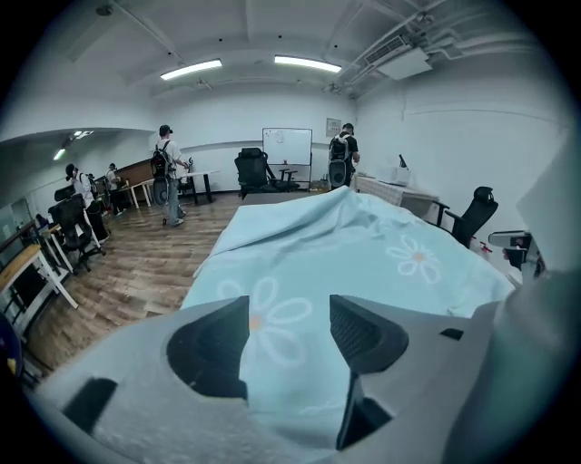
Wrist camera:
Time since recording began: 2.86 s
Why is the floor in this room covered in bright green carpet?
It isn't green carpet; the floor has a brown wood-plank look.
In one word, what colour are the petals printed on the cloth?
White
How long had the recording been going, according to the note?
The recording had been going for 2.86 s.
Tell me which of the whiteboard @ 287,146 and point 328,256 is more distant from the lens. Return JSON.
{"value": "whiteboard @ 287,146"}
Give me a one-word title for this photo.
Workspace
